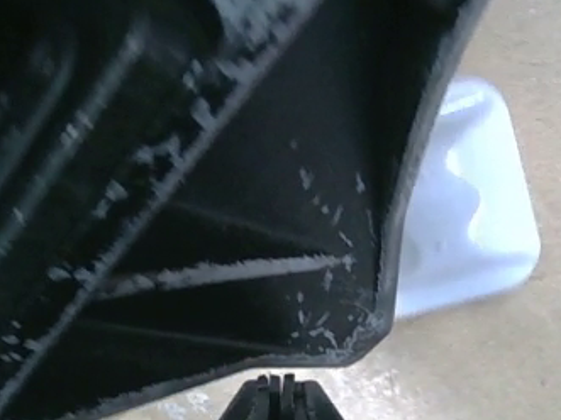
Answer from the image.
Input: The spot at [197, 234] or the spot at [21, 251], farther from camera?
Output: the spot at [197, 234]
Input: The spot at [378, 29] or the spot at [397, 363], farther from camera?
Output: the spot at [397, 363]
Input: The spot at [429, 221] or the spot at [285, 154], farther from camera?
Output: the spot at [429, 221]
Input: Quick one: depth of the spot at [160, 358]?
Output: about 4.0 inches
Input: Measure how far the spot at [285, 154] and the spot at [378, 29] are from each other.
Output: about 0.8 inches
Input: The spot at [160, 358] and the spot at [21, 251]: distance?
Output: about 1.7 inches
